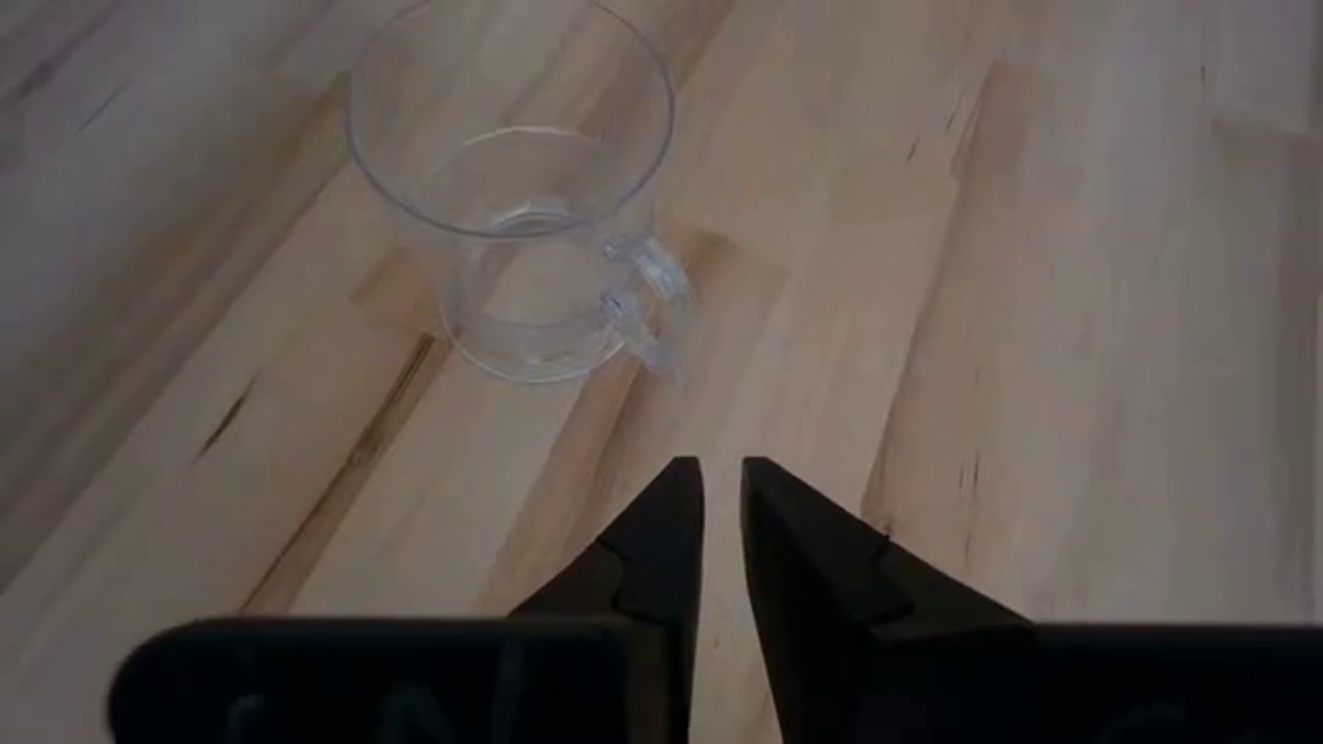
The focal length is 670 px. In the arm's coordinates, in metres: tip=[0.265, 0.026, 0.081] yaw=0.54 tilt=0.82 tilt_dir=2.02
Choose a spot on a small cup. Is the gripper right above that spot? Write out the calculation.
Small cup: at (513, 197)
Spot straight below the gripper: (671, 589)
Gap right in the image ≈ -0.057 m
Gap up in the image ≈ 0.131 m
Image right, in the arm's axes = (cos(yaw), sin(yaw)) = (cos(0.54), sin(0.54)) = (0.858, 0.514)
Image up, in the arm's axes = (-sin(yaw), cos(yaw)) = (-0.514, 0.858)
Move = gap right × image right + gap up × image up = -0.057 × (0.858, 0.514) + 0.131 × (-0.514, 0.858) = (-0.116, 0.083) m
Target = tip + move = (0.265, 0.026) + (-0.116, 0.083) = (0.149, 0.109) m
Distance to move = √((-0.116)² + 0.083²) = 0.143 m
Lined up (within 0.02 m)? 0.143 ≥ 0.02, so no
